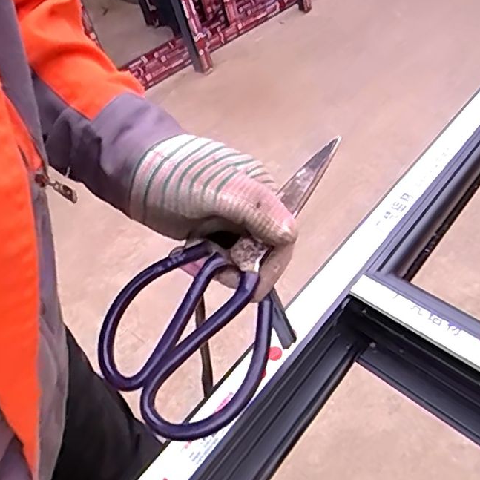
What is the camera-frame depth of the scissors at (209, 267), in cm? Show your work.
Edges: (339, 137), (153, 432)
Real size across the line of sight ≈ 22.0 cm
Size in the image = √((339 − 153)² + (432 − 137)²) = 349 px
Focal length ≈ 500 px
Depth = focal length × real size ÷ size in the image = 500 × 22.0 ÷ 349 = 31.5 cm
